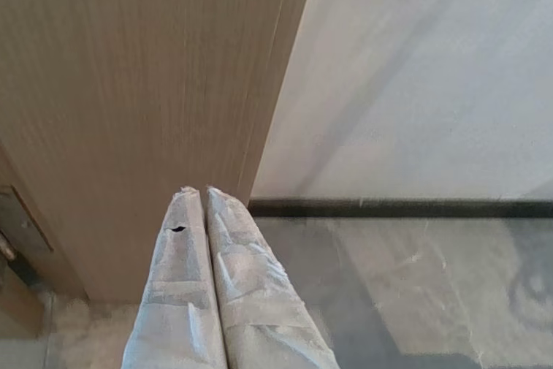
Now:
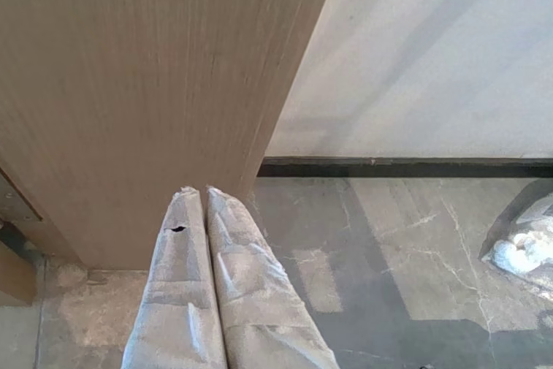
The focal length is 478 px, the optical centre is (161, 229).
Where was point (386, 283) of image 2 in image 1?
[379, 318]
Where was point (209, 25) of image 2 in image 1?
[199, 62]
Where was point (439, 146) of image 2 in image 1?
[421, 188]
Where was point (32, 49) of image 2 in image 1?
[56, 83]
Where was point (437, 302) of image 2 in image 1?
[429, 337]
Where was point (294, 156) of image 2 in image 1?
[287, 199]
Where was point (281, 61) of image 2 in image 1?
[260, 93]
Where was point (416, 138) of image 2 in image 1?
[399, 180]
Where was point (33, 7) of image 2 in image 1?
[60, 48]
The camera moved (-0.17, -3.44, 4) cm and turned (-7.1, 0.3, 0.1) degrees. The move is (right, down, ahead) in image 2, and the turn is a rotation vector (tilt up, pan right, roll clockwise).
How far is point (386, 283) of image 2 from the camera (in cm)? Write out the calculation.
Match in image 1: (379, 318)
Lens distortion: small
With the camera's turn undone = (379, 318) rotated by (7.1, -0.3, -0.1) degrees = (373, 257)
Shift in y = 257 - 283 = -26 px
Pixels from centre = 257 - 229 = 28 px
Depth = (focal length × move down - pixels from centre × move ahead) / shift = (478 × (-3.44) - 28 × 4) / (-26) = (-1644.32 - 112) / (-26) = -1756.32 / (-26) = 67.6 cm
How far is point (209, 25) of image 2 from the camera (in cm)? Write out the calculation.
Match in image 1: (199, 62)
Lens distortion: small
With the camera's turn undone = (199, 62) rotated by (7.1, -0.3, -0.1) degrees = (198, -8)
Shift in y = -8 - 25 = -33 px
Pixels from centre = -8 - 229 = -237 px
Depth = (focal length × move down - pixels from centre × move ahead) / shift = (478 × (-3.44) - (-237) × 4) / (-33) = (-1644.32 - (-948)) / (-33) = -696.32 / (-33) = 21.1 cm
